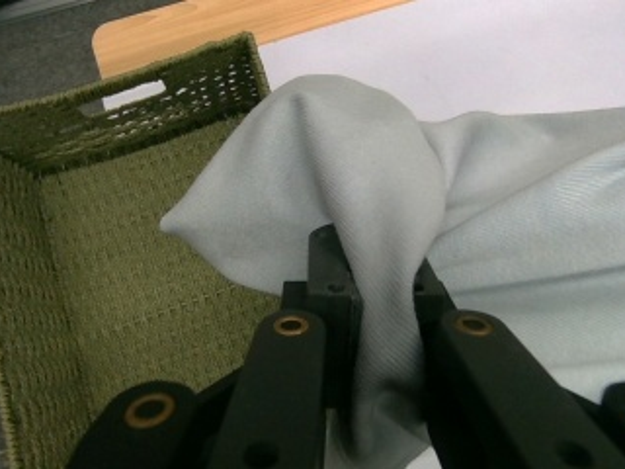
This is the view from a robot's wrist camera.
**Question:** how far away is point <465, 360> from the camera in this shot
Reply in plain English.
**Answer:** Its depth is about 2.6 inches.

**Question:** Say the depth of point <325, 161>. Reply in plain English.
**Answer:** Point <325, 161> sits about 3.8 inches away.

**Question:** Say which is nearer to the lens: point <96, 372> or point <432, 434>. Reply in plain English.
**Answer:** Point <432, 434> is closest.

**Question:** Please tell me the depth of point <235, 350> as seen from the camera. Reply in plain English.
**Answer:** Looks like 16.5 inches.

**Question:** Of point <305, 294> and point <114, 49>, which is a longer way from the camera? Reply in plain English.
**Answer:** Point <114, 49> is farther.

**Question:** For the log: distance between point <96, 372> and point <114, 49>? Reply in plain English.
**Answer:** roughly 14.3 inches

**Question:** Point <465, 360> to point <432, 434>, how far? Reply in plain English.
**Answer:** Roughly 0.9 inches.

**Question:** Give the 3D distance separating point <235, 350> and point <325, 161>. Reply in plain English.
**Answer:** ~14.1 inches

